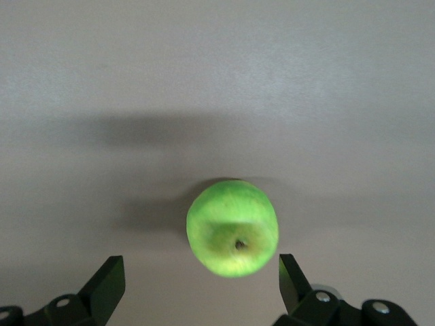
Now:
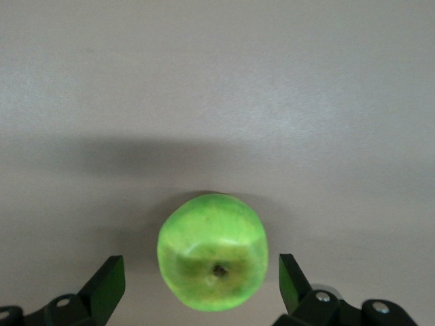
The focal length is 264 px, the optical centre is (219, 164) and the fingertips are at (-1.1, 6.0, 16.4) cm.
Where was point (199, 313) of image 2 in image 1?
[227, 279]
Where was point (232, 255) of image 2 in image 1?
[249, 231]
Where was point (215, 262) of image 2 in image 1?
[236, 238]
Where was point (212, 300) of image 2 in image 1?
[236, 268]
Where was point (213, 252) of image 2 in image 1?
[233, 231]
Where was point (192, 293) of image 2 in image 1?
[220, 264]
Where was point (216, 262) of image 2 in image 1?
[236, 238]
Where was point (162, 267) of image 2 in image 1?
[192, 246]
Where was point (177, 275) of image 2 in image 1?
[205, 251]
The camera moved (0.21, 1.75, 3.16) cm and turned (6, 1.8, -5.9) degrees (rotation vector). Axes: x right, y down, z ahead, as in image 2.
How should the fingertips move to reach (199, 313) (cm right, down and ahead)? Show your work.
Same point in image 1: (227, 279)
Lens distortion: small
With the camera's turn undone = (227, 279) rotated by (-6, -1.8, 5.9) degrees = (205, 313)
Parallax in x = 205 - 199 = 6 px, too small to triangulate
Depth ≈ 23.5 cm
Right of the camera ≈ -1.8 cm
Down from the camera ≈ 13.5 cm
From the fingertips = (right, down, depth) - fingertips = (-1.8, 13.5, 23.5) - (-1.1, 6.0, 16.4) = (-0.7, 7.5, 7.1) cm
Between the fingers? no
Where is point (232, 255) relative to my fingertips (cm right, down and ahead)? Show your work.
Same point in image 1: (249, 231)
Lens distortion: small
With the camera's turn undone = (249, 231) rotated by (-6, -1.8, 5.9) degrees = (233, 263)
Parallax in y = 263 - 255 = 8 px, too small to triangulate
Depth ≈ 16.0 cm
Right of the camera = (x - centre x) × depth / focal length = (232 - 219) × 16.0 / 264 = 0.8 cm
Down from the camera = (y - centre y) × depth / focal length = (255 - 164) × 16.0 / 264 = 5.5 cm
From the fingertips = (right, down, depth) - fingertips = (0.8, 5.5, 16.0) - (-1.1, 6.0, 16.4) = (1.9, -0.5, -0.4) cm
Between the fingers? yes
